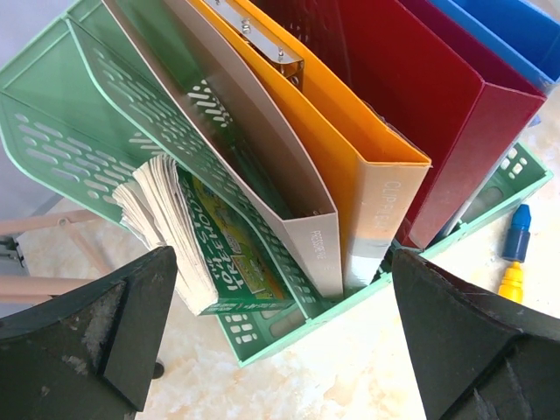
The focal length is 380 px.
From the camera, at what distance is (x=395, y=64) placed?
0.165m

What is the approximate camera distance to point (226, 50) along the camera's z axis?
0.185m

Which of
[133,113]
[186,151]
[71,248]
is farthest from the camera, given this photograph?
[71,248]

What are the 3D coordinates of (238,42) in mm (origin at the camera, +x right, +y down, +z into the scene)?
(-18, -73, 164)

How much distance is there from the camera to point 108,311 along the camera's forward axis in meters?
0.093

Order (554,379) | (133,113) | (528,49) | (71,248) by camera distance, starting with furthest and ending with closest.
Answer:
(71,248) → (133,113) → (528,49) → (554,379)

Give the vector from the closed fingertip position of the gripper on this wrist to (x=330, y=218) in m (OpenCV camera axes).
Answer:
(0.019, -0.016, -0.004)

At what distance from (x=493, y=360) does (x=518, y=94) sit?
0.278 ft

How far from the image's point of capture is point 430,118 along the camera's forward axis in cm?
16.3

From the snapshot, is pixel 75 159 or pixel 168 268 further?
pixel 75 159

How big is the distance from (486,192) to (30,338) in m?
0.429

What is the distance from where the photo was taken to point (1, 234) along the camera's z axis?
33.2 centimetres

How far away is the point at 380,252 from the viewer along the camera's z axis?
0.233 m

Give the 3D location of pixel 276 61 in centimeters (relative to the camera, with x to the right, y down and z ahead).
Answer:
(-0.2, -6.2, 15.7)

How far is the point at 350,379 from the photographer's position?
40.8cm

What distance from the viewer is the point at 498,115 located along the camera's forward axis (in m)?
0.132

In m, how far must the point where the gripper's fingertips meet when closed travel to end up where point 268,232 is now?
0.265

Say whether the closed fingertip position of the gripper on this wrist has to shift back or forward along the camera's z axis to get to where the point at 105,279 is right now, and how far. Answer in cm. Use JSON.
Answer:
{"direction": "back", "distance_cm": 4.2}

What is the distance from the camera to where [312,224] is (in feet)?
0.485

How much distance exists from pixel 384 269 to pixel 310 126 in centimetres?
26.0

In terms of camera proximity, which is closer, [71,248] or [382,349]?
[382,349]

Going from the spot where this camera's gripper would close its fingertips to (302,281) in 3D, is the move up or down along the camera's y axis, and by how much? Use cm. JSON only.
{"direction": "down", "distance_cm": 5.6}

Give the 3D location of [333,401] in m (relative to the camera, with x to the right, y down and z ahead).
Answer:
(0.058, 0.208, 0.409)

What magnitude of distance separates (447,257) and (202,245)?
265 mm

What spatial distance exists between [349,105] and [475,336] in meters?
0.093

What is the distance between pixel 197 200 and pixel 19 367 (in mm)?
276

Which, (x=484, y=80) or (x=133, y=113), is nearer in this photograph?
(x=484, y=80)
